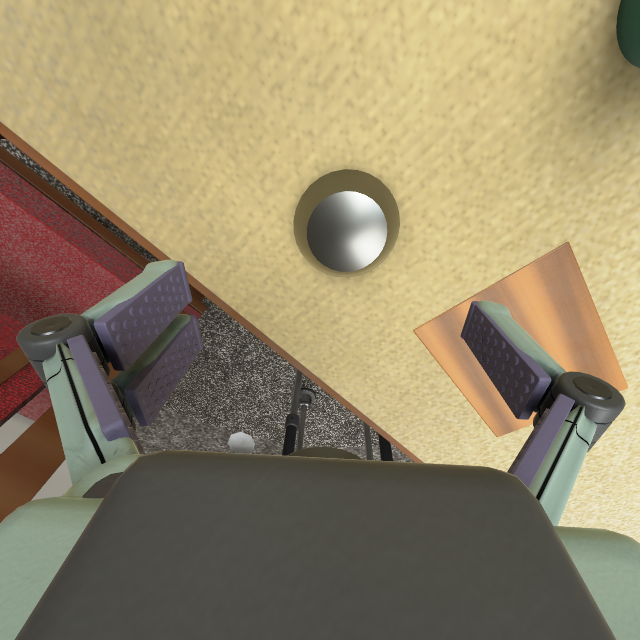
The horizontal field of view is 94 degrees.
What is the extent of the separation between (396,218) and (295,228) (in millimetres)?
78

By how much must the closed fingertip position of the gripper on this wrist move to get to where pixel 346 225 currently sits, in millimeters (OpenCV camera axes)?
(15, -65, 82)

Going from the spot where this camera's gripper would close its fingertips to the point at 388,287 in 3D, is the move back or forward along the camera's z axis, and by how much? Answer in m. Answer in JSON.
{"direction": "forward", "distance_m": 0.131}

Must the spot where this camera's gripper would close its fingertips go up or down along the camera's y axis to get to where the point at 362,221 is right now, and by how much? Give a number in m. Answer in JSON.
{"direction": "up", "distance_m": 0.067}

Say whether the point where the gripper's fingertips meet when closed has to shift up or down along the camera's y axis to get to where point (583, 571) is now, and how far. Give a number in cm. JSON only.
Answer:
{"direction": "down", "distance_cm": 3.2}

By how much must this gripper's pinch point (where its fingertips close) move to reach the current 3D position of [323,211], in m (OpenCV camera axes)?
(-0.001, -0.074, 0.080)

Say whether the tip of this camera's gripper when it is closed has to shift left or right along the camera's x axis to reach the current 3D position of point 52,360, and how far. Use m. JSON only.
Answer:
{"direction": "left", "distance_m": 0.070}

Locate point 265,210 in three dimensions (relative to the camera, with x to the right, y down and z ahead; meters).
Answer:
(-0.043, -0.086, 0.234)

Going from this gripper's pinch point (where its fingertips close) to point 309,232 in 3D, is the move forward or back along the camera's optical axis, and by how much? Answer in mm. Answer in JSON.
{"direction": "forward", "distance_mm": 89}

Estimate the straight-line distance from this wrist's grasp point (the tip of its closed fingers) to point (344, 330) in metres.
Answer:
0.16

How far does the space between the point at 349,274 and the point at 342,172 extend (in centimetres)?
7.6

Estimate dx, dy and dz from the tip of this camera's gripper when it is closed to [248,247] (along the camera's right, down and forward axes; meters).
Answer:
(-0.064, -0.058, 0.118)

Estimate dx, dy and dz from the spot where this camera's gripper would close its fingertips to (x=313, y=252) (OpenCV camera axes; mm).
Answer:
(-9, -49, 97)

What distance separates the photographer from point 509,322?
0.11m

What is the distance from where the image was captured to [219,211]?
0.24m

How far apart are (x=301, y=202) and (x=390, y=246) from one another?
77mm

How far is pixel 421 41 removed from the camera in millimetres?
177

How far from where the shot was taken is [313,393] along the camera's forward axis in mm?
1362

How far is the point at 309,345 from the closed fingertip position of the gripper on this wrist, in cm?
17.3

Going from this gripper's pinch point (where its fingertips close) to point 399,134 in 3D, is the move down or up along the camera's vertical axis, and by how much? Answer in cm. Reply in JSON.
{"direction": "up", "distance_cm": 12.3}
